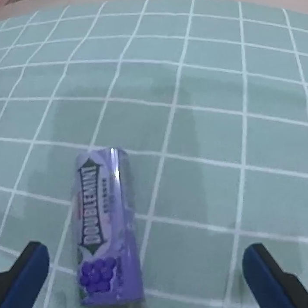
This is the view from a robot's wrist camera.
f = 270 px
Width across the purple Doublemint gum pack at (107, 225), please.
3.0 centimeters or so.

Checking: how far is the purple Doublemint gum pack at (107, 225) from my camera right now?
It's roughly 12.6 centimeters from the lens.

